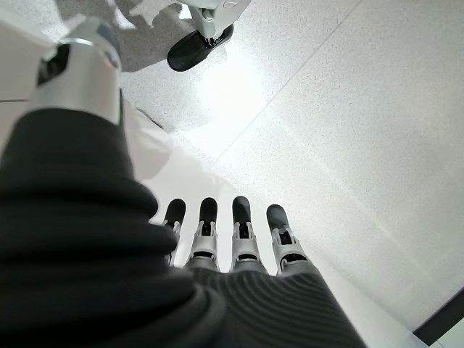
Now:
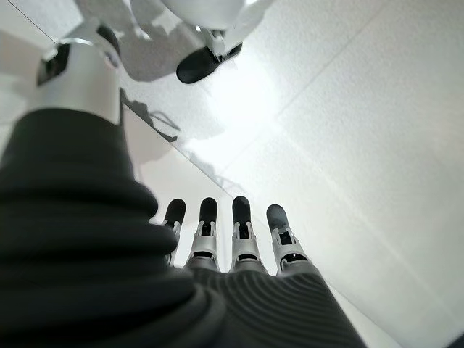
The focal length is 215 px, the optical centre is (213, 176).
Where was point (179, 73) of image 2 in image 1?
[170, 60]
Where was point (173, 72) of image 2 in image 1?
[164, 59]
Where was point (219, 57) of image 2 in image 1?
[210, 40]
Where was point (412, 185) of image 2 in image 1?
[398, 165]
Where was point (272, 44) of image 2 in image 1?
[263, 28]
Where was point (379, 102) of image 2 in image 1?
[367, 85]
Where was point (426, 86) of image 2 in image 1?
[412, 68]
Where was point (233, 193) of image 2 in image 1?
[229, 180]
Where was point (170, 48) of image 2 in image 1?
[159, 35]
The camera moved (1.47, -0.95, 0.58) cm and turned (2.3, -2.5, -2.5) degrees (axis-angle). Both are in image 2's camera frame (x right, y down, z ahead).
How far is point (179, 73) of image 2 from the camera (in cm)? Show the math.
Match in image 1: (170, 60)
Lens distortion: small
Without the rotation = (170, 60) rotated by (-2.3, 2.5, 2.5) degrees = (185, 70)
Parallax in x = 185 - 179 = 6 px, too small to triangulate
Depth ≈ 50.3 cm
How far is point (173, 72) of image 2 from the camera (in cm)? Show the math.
Match in image 1: (164, 59)
Lens distortion: small
Without the rotation = (164, 59) rotated by (-2.3, 2.5, 2.5) degrees = (179, 69)
Parallax in x = 179 - 173 = 6 px, too small to triangulate
Depth ≈ 51.8 cm
